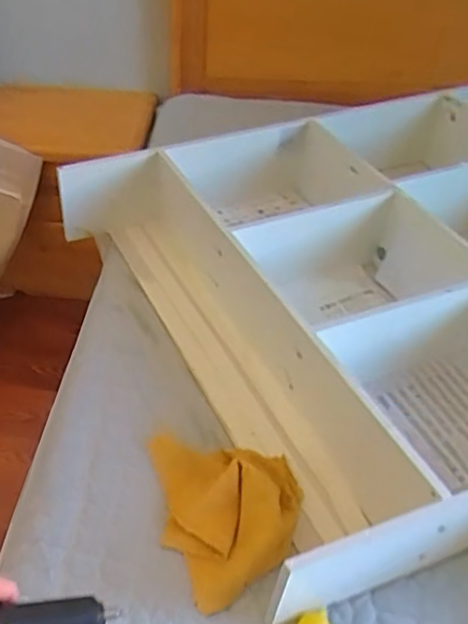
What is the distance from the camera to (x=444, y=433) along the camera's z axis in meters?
0.90

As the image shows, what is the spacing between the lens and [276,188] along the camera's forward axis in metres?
1.27

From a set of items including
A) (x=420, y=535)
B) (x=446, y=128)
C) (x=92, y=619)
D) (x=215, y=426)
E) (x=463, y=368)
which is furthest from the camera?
(x=446, y=128)

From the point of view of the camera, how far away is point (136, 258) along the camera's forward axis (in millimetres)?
1109

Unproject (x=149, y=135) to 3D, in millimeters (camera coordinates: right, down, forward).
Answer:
(-222, -437, 1613)

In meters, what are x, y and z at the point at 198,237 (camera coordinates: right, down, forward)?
(-0.062, -0.115, 1.015)

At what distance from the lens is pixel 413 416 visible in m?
0.91

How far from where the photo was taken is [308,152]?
3.888 ft

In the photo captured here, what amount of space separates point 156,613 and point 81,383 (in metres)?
0.37

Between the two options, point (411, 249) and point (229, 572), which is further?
point (411, 249)

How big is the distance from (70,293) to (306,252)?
0.82 m

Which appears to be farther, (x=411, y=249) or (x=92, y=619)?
(x=411, y=249)

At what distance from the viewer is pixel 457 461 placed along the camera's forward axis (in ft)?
2.82

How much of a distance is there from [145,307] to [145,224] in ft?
0.53

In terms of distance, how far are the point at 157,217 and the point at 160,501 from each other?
514mm

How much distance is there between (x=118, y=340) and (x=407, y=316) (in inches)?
16.56

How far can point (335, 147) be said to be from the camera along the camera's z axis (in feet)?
3.81

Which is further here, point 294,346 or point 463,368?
point 463,368

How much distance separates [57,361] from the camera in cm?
148.2

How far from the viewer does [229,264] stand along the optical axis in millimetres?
979

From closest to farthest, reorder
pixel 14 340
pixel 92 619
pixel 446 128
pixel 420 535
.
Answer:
pixel 92 619
pixel 420 535
pixel 446 128
pixel 14 340

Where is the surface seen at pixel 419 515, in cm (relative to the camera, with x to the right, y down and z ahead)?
(18.0, 20.3, 63.0)

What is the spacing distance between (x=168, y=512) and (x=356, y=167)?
698mm
